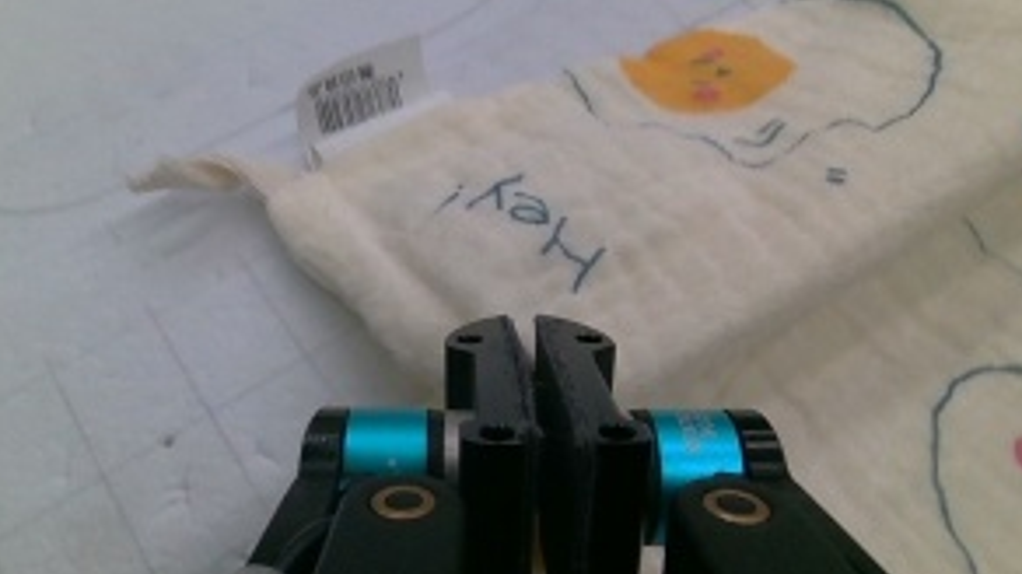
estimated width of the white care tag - 1.8 cm.
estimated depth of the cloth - 13.1 cm.
